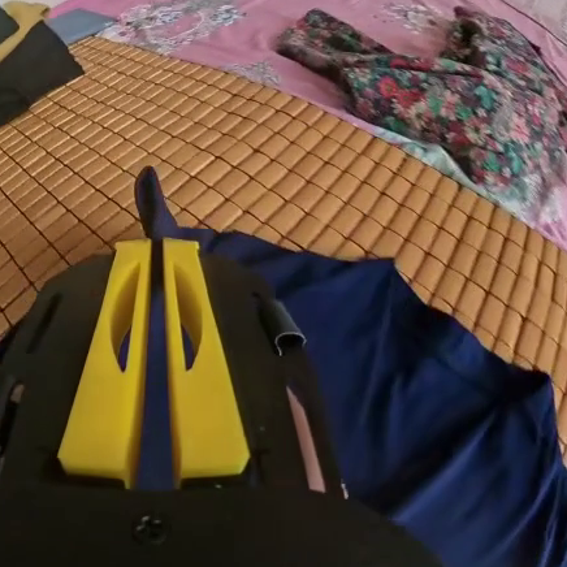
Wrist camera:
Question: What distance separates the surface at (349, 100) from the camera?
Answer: 48.7 cm

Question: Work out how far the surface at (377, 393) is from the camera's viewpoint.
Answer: 29.5 cm

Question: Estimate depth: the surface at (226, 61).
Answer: 53.9 cm

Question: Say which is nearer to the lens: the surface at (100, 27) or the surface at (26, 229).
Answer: the surface at (26, 229)

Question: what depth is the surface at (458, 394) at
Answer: 30.1 cm

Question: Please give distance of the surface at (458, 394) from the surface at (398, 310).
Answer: 8.9 cm

